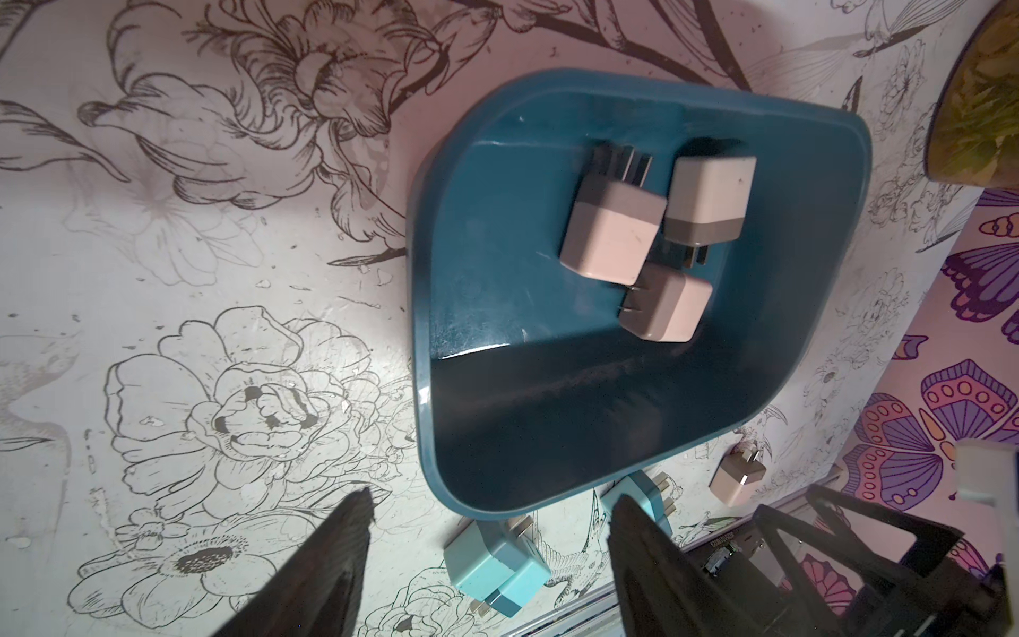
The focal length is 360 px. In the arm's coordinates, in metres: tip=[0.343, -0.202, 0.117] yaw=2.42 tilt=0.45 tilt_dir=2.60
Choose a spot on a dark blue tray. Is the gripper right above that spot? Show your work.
Dark blue tray: at (553, 403)
Going straight down, the gripper lands at: (404, 343)
Gap right in the picture ≈ 0.083 m
Gap up in the picture ≈ -0.049 m
Picture right, in the arm's axes = (cos(yaw), sin(yaw)) = (cos(2.42), sin(2.42)) = (-0.751, 0.661)
Picture up, in the arm's axes = (-sin(yaw), cos(yaw)) = (-0.661, -0.751)
Move = gap right × picture right + gap up × picture up = 0.083 × (-0.751, 0.661) + (-0.049) × (-0.661, -0.751) = (-0.030, 0.092) m
New position = tip + move = (0.343, -0.202) + (-0.030, 0.092) = (0.313, -0.110) m
Length of the move = √((-0.030)² + 0.092²) = 0.097 m
Lined up (within 0.02 m)? 0.097 ≥ 0.02, so no
